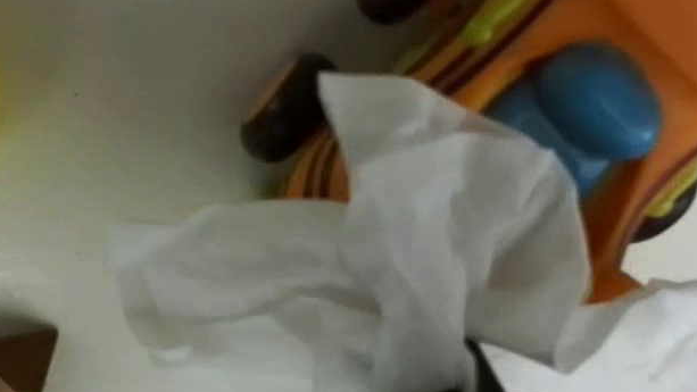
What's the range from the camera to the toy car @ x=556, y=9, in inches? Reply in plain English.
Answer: I'd estimate 6.9 inches.
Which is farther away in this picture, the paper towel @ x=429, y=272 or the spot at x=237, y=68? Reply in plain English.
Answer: The spot at x=237, y=68 is further away.
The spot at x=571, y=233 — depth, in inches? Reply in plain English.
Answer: Depth: 6.0 inches.
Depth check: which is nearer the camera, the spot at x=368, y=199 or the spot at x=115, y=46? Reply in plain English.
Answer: The spot at x=368, y=199 is closest.
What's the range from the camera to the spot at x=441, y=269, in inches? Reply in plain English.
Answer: I'd estimate 5.6 inches.
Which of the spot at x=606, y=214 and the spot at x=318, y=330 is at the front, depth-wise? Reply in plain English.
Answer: The spot at x=318, y=330 is closer.
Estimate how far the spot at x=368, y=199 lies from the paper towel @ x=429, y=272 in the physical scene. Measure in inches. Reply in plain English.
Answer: I'd say 0.6 inches.
